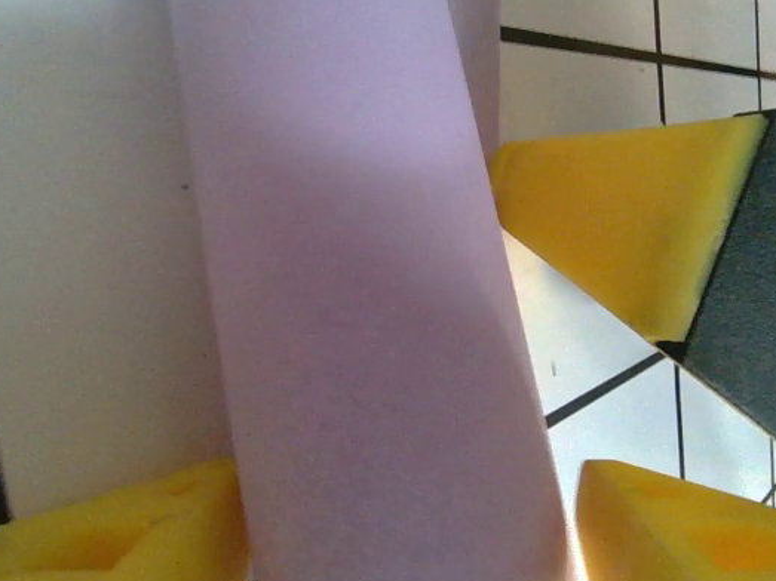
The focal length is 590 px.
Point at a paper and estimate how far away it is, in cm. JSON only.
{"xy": [401, 492], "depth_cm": 7.4}
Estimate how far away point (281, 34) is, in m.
0.076
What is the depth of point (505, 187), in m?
0.122
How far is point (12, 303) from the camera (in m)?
0.076
